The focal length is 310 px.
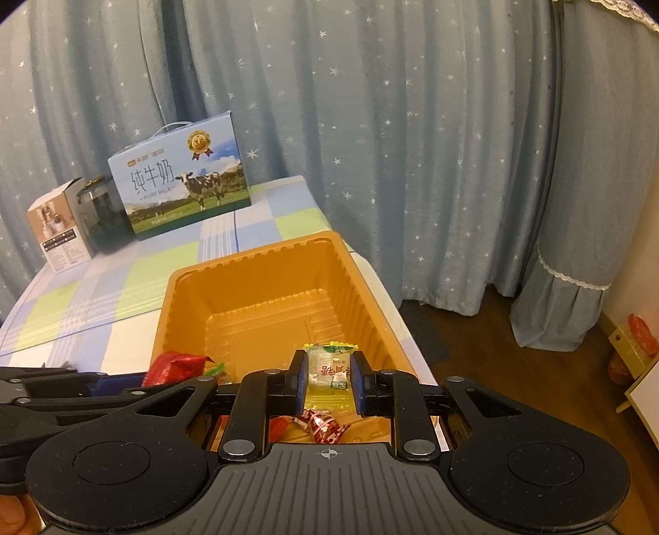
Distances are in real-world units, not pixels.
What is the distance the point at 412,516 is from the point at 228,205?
0.657m

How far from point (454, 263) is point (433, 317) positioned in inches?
11.36

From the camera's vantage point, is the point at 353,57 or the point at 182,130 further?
the point at 353,57

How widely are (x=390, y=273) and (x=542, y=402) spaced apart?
32.56 inches

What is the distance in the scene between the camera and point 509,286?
1.285 meters

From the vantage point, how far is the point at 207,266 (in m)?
0.357

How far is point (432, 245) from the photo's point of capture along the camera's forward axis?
116.4cm

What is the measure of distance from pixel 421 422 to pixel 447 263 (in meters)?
1.207

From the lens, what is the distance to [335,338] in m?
0.333

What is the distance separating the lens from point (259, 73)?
634 mm

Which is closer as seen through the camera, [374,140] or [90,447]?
[90,447]

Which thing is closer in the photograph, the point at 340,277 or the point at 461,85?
the point at 340,277

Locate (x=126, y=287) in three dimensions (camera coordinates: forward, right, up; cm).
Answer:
(46.1, -35.7, -0.5)

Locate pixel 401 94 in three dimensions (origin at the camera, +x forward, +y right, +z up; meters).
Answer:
(0.787, 0.219, 0.577)

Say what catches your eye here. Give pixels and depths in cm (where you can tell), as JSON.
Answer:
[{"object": "small box", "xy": [58, 234]}, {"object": "yellow-green snack packet", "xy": [329, 368], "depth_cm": 13.3}]

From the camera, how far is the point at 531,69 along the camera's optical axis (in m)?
0.714

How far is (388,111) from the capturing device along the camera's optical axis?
2.653 ft

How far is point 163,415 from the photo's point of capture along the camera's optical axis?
2.81 inches
